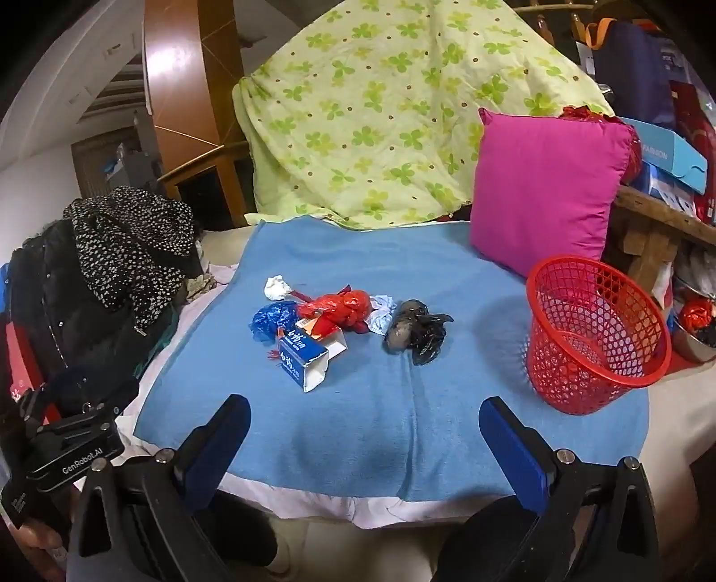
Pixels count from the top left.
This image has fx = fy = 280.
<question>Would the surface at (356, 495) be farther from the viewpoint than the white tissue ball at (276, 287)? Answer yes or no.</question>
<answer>no</answer>
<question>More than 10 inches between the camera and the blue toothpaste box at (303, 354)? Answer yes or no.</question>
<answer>yes</answer>
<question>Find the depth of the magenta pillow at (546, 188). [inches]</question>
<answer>14.9 inches</answer>
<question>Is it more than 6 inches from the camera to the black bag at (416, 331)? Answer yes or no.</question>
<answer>yes</answer>
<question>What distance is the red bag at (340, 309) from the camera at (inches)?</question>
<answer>17.3 inches</answer>
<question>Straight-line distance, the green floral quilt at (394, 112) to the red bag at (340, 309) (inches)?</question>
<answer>37.6 inches</answer>
